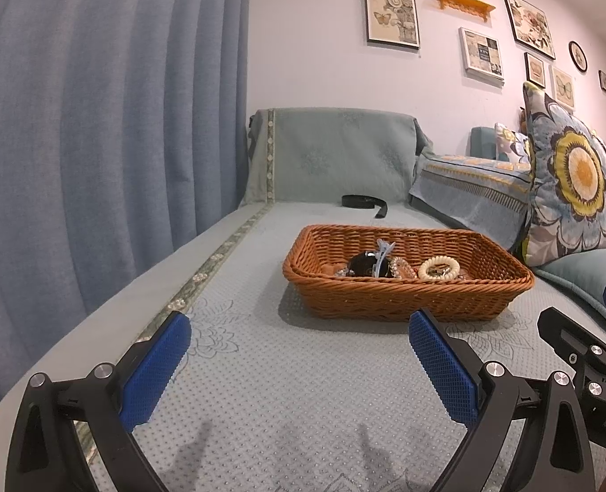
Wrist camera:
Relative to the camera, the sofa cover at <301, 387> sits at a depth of 0.199 m.
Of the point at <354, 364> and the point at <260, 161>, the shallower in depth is the point at <354, 364>.
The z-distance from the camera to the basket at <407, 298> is 0.254 m.
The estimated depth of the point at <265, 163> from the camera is 1.184 m.
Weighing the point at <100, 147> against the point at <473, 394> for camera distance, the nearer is the point at <473, 394>.
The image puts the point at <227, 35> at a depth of 0.907 m.
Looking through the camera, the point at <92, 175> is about 0.368 m away.
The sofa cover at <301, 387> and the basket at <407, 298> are 0.133 m apart.
